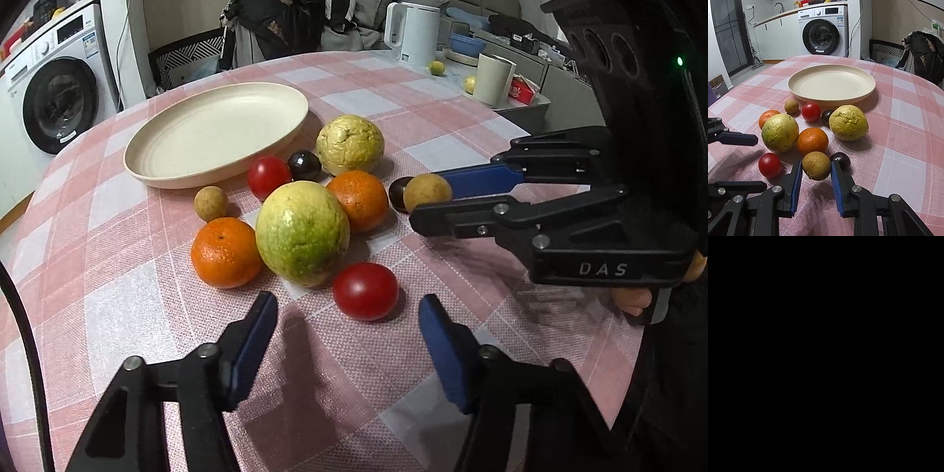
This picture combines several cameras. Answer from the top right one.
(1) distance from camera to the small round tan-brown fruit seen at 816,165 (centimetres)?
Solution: 10.4
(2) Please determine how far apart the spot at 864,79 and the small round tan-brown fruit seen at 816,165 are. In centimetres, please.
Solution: 27.3
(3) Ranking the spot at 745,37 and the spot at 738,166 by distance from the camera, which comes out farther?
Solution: spot at 745,37
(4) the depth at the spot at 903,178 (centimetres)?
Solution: 13.2
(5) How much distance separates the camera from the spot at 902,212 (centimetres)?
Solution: 4.8
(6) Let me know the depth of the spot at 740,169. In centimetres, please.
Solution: 14.5
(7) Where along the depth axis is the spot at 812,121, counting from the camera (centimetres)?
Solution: 20.8
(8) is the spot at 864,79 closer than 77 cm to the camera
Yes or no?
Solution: yes
